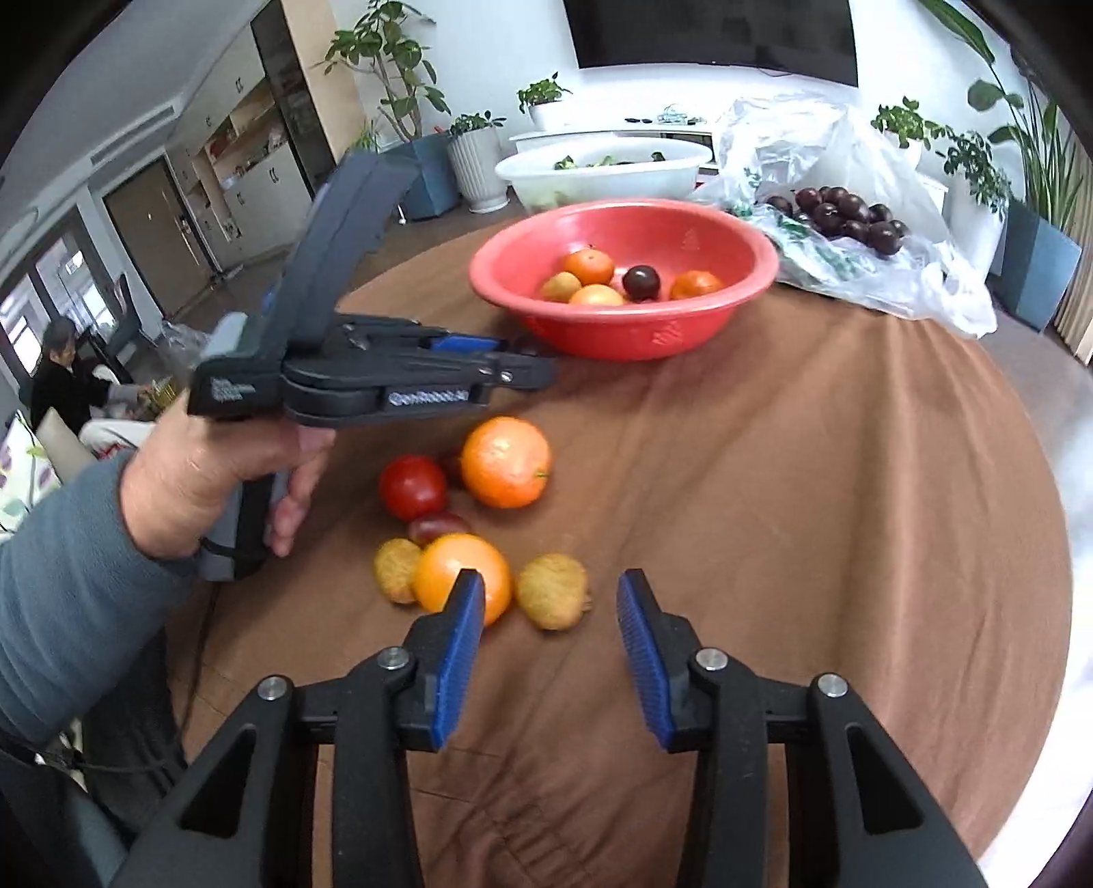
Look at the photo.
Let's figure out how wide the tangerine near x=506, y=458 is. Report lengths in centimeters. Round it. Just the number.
4
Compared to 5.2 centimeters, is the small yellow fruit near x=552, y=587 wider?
no
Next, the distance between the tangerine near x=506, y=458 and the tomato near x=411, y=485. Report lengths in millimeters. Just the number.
47
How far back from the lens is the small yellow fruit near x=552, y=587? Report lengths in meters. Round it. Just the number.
0.14
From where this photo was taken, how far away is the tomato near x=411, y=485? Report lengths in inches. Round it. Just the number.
7
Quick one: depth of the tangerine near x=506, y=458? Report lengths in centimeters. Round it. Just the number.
17
